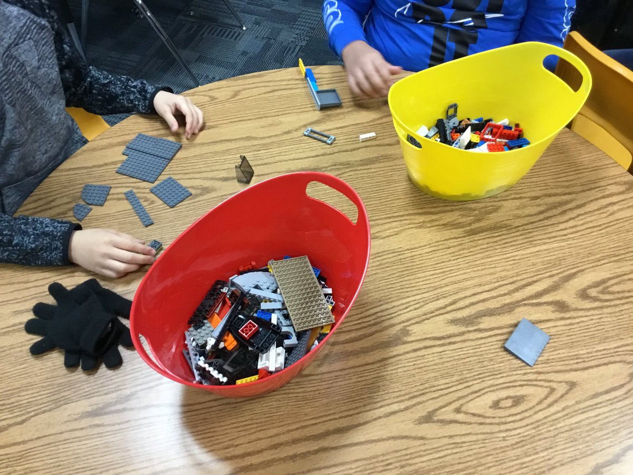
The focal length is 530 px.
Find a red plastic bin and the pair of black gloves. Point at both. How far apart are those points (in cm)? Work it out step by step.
Red plastic bin: at (243, 244), depth ~ 79.8 cm
Pair of black gloves: at (82, 325), depth ~ 72.6 cm
Difference across the image ~ 24.0 cm
Depth difference = 79.8 - 72.6 = 7.2 cm
Total distance = sqrt(difference across the image**2 + depth difference**2) = sqrt(24.0**2 + 7.2**2) = 25.1 cm
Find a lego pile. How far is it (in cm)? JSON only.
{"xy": [259, 322], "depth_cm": 73.3}
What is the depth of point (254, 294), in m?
0.77
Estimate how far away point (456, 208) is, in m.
0.88
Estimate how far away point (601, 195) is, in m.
0.87
